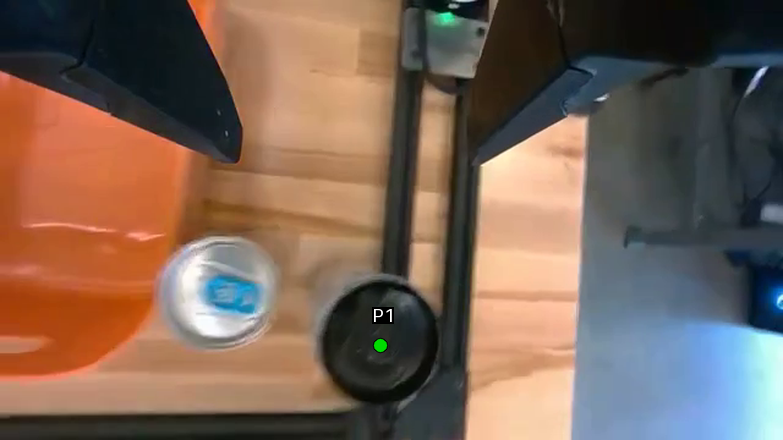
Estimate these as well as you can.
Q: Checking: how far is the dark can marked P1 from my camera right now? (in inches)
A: about 6.7 inches
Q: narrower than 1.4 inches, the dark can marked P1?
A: no
